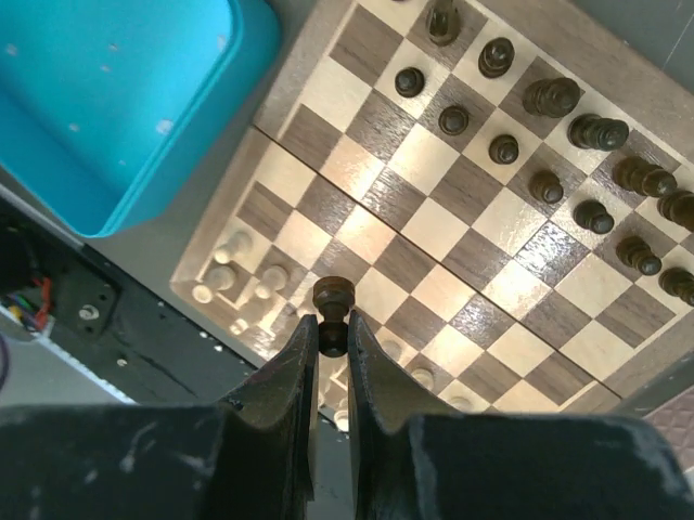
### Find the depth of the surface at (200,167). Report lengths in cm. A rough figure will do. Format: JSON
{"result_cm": 31}

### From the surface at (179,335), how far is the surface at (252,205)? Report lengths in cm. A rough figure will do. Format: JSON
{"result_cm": 16}

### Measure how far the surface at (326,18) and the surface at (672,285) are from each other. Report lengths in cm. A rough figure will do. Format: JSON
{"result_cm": 24}

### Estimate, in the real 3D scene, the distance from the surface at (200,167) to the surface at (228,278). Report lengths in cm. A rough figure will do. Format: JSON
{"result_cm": 8}

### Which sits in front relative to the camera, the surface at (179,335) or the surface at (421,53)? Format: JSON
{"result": "surface at (421,53)"}

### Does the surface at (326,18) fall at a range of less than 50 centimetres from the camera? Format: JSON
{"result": true}

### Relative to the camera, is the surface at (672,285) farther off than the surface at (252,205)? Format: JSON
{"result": false}

